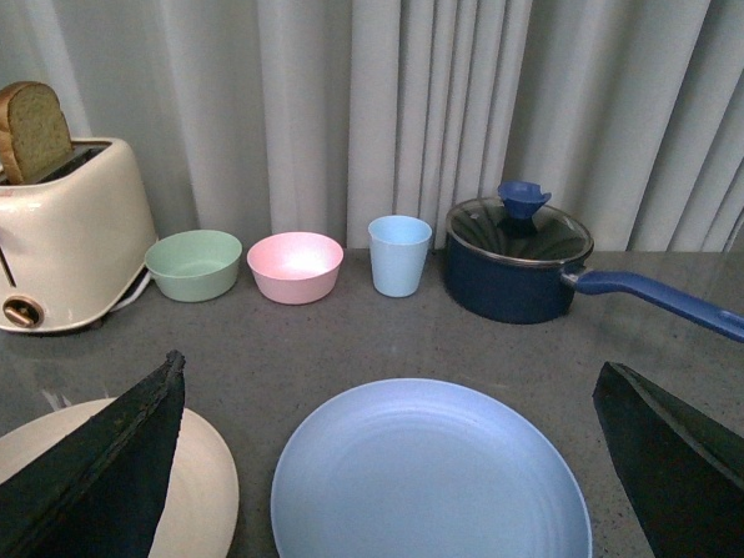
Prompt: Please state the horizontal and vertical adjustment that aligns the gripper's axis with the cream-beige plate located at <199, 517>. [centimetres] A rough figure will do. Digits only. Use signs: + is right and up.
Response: (-11, -26)

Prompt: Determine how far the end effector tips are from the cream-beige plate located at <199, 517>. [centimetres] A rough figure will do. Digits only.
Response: 32

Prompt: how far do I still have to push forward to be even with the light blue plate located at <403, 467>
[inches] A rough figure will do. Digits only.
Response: 7

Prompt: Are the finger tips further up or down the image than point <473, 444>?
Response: up

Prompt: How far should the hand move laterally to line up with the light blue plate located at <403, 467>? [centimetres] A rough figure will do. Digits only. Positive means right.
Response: 4

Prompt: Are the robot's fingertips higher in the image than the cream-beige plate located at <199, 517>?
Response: yes

